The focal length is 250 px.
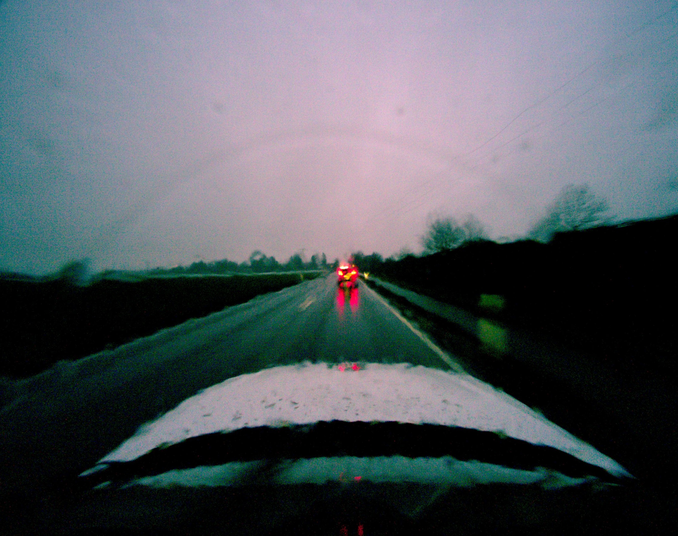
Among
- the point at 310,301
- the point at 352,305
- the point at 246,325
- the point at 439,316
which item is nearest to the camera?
the point at 246,325

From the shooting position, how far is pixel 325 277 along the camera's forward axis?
2157cm

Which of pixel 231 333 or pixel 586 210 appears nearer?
pixel 231 333

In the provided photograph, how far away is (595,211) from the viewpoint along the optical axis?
26.3 metres

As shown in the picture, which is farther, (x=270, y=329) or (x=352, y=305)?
(x=352, y=305)

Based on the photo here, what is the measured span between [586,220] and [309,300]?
31435mm

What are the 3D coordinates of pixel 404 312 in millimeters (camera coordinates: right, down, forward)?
(2091, 1561, 8767)

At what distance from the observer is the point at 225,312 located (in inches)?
416

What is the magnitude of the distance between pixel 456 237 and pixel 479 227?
3.27 m

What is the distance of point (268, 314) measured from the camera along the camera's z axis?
8.86m

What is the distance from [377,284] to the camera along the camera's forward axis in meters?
22.7

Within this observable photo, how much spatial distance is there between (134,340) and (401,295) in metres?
10.7

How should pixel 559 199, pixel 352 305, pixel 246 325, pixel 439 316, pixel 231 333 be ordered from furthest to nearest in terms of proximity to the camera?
pixel 559 199 > pixel 352 305 > pixel 439 316 > pixel 246 325 > pixel 231 333

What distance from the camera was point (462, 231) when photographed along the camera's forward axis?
1246 inches

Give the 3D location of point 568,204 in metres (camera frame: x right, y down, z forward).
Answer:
(24.41, -6.63, 27.58)

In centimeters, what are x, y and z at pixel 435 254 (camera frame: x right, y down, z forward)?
(949, -121, 2613)

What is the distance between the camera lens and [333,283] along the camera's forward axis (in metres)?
21.6

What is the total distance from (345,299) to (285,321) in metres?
14.2

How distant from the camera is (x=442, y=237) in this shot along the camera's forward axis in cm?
2633

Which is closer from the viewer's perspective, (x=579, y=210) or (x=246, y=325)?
(x=246, y=325)

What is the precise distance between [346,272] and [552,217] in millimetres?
23568

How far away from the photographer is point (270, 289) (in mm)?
20539

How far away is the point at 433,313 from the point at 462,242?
26.5 m
